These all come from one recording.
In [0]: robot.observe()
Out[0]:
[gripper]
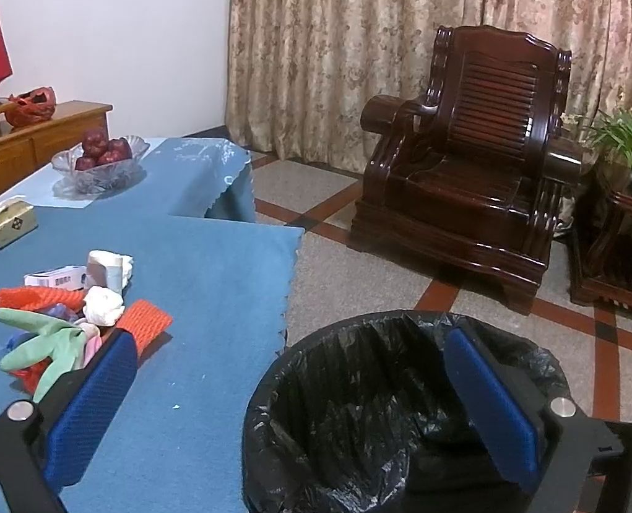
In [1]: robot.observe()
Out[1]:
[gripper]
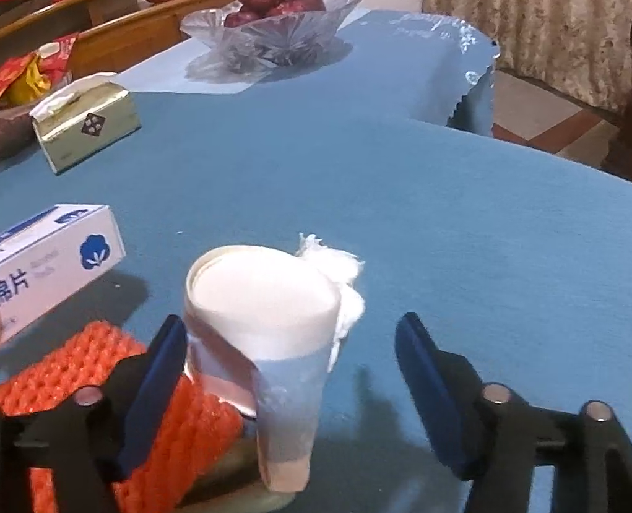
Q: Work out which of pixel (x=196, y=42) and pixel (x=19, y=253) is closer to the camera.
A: pixel (x=19, y=253)
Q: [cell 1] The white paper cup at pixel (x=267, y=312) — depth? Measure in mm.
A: 108mm
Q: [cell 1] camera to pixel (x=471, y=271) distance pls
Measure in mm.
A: 209mm
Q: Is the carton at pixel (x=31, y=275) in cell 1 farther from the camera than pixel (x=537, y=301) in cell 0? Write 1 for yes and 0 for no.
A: 0
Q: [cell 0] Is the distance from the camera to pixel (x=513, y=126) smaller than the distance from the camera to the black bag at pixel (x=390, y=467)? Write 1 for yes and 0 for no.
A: 0
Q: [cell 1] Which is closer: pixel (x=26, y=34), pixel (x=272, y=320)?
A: pixel (x=272, y=320)
